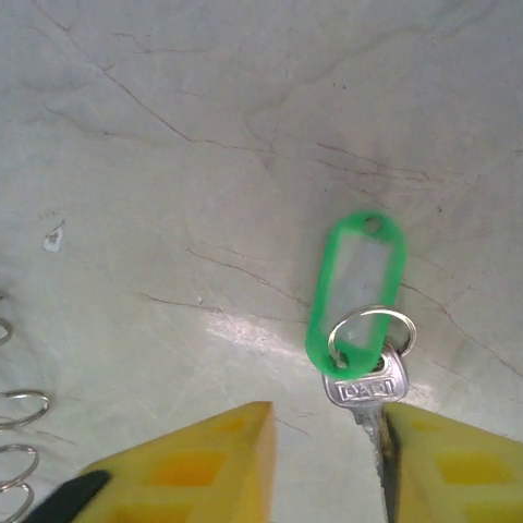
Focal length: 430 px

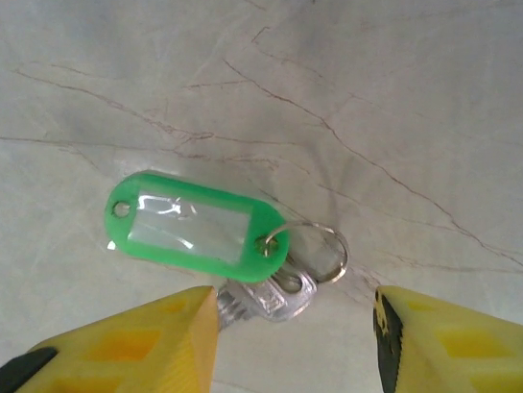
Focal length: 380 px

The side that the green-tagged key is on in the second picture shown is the left.
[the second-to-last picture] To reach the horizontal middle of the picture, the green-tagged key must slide left.
